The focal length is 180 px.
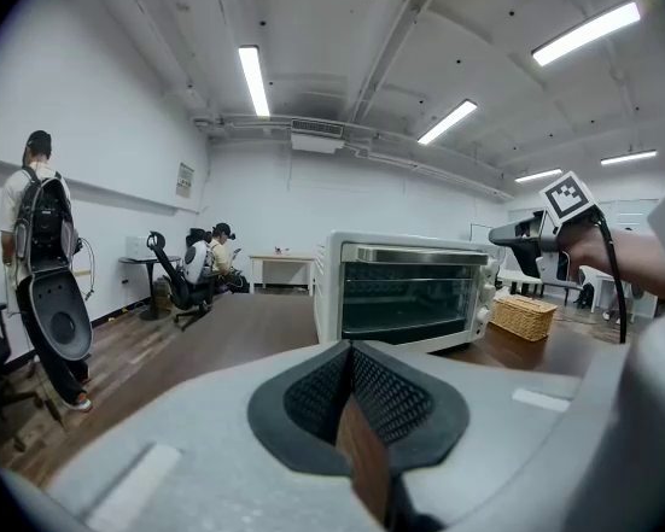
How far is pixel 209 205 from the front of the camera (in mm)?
3288

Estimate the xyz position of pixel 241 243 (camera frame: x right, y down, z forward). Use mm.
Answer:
(-1820, -442, 3484)

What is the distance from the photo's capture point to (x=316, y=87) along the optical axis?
2.16 meters

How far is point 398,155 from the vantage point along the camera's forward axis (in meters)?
3.47

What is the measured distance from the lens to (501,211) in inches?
168.67

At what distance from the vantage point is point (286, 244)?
3618 mm

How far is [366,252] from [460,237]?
5.18 metres

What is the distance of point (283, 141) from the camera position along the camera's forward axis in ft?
10.78

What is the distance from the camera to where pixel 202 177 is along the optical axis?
119.67 inches

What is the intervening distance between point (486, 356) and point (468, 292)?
17.2 centimetres

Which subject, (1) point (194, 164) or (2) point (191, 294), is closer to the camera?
(2) point (191, 294)

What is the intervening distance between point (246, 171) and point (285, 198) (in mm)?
1006

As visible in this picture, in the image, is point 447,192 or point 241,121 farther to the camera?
point 447,192

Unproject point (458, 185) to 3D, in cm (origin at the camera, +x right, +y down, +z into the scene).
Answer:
(336.4, -216.9, 397.6)

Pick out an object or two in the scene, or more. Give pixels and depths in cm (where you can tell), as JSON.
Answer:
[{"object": "desk", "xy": [284, 258], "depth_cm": 279.8}, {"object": "toaster oven", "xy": [410, 290]}]

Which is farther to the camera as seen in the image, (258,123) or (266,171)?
(266,171)

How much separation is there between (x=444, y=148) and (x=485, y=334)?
4.12m

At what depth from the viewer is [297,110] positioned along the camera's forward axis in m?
2.75
